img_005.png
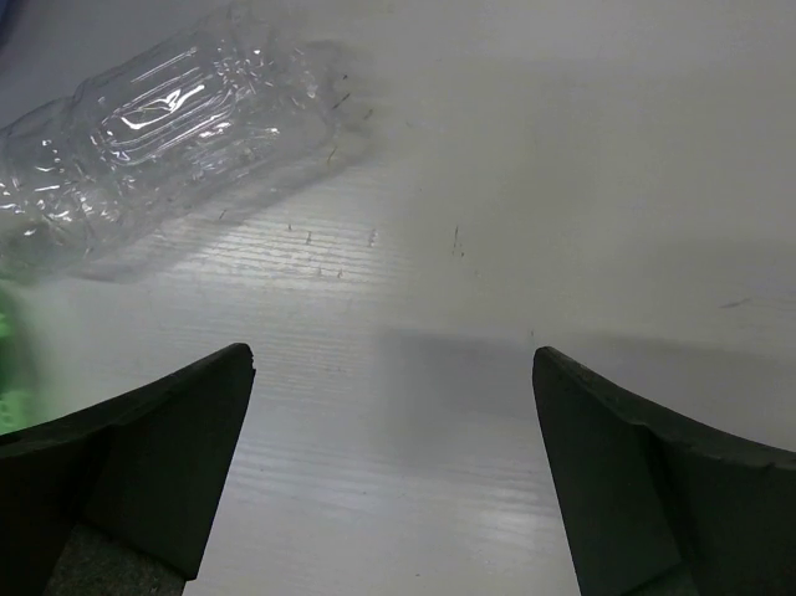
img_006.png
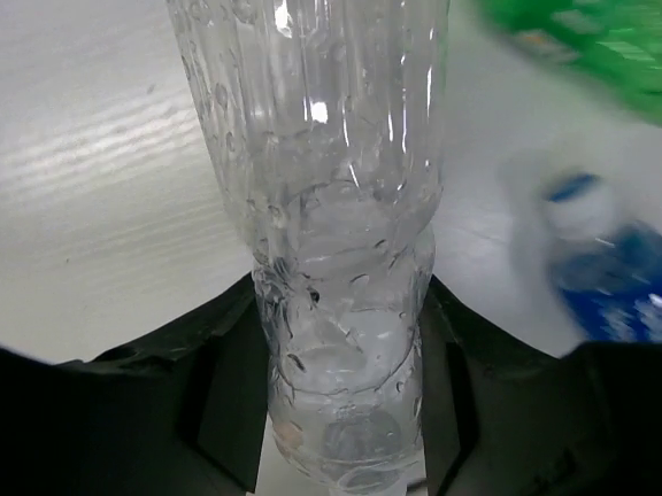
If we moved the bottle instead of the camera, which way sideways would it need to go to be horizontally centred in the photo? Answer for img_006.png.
left
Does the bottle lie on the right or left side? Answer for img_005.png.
left
